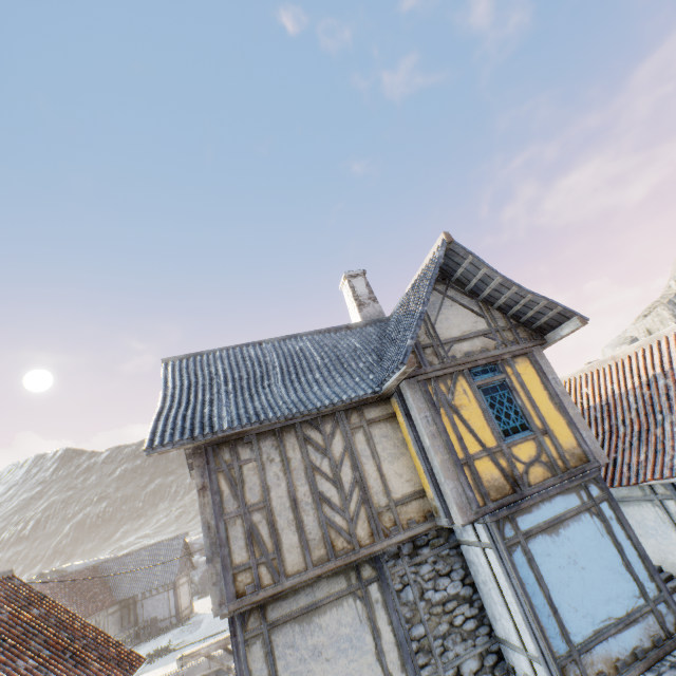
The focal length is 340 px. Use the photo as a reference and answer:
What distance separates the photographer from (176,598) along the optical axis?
1048 inches

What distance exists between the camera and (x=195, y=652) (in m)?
8.02

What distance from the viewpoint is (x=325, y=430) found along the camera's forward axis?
7.64 meters

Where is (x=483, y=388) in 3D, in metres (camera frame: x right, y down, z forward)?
(3.40, 1.18, 7.92)

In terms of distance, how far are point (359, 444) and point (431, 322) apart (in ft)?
11.2

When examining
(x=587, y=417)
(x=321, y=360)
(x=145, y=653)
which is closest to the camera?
(x=321, y=360)

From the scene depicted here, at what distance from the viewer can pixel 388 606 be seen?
22.4 ft

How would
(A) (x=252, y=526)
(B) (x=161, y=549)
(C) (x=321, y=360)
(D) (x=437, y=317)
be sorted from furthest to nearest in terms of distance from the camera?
(B) (x=161, y=549), (C) (x=321, y=360), (D) (x=437, y=317), (A) (x=252, y=526)

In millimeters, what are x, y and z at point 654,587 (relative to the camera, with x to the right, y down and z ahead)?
(6091, 4810, 6508)

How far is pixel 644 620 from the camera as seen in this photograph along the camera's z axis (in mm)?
6207

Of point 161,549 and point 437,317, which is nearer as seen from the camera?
point 437,317

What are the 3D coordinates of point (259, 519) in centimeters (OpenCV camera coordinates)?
(-154, 354, 660)

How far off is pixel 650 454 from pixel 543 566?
14.2 feet

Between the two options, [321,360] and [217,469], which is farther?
[321,360]

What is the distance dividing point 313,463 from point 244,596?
8.33ft

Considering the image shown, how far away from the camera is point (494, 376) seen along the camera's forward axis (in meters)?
8.08

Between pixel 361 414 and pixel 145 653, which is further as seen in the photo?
pixel 145 653

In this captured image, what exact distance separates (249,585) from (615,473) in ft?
29.9

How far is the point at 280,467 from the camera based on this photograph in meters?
7.11

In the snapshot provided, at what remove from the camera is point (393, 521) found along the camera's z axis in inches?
278

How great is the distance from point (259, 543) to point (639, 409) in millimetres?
9943

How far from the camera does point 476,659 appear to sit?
6.73 meters

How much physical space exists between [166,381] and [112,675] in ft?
21.1
